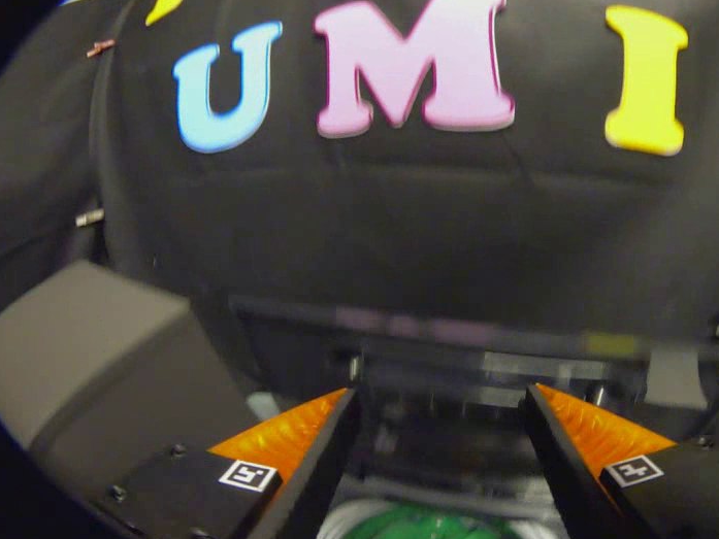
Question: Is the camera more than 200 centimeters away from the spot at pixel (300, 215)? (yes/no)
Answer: no

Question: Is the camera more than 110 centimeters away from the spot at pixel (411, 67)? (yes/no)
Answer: no

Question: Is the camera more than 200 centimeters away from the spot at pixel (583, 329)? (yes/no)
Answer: no

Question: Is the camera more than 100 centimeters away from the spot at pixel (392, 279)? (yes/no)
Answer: no

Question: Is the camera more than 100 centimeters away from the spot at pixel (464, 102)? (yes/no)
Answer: no

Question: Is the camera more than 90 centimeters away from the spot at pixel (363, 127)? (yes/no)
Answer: no

